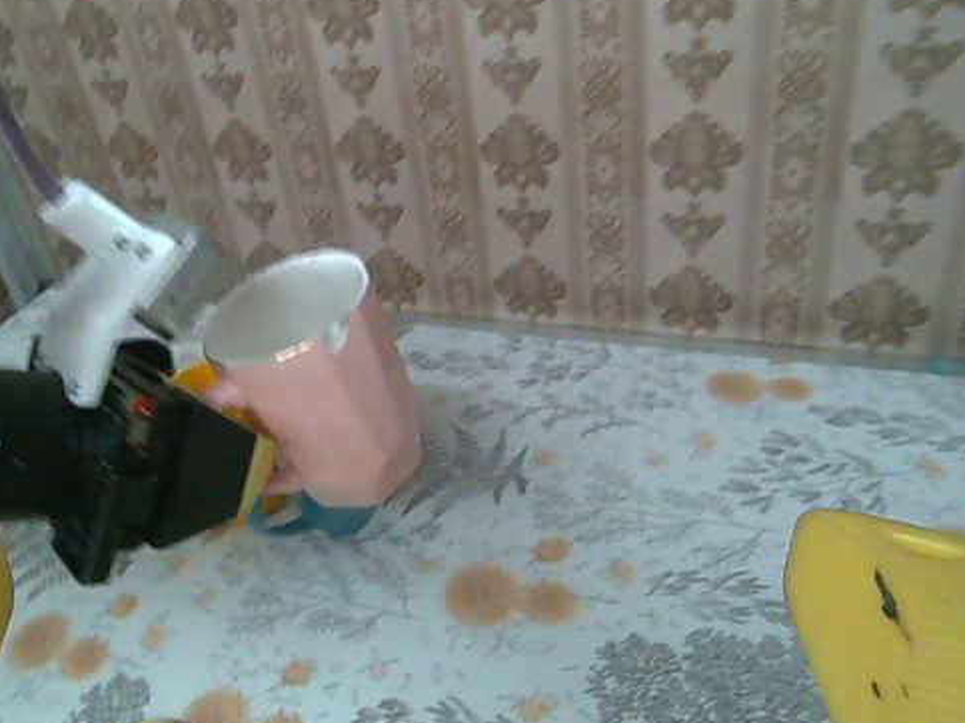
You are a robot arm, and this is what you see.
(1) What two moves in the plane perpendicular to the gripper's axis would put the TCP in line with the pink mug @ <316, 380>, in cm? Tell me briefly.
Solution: You'd move 3.0 centimeters left and 11.9 centimeters down.
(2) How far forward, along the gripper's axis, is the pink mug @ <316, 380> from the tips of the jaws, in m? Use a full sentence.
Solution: Measured along the approach axis, the fingertips are short of the pink mug @ <316, 380> by 0.213 meters.
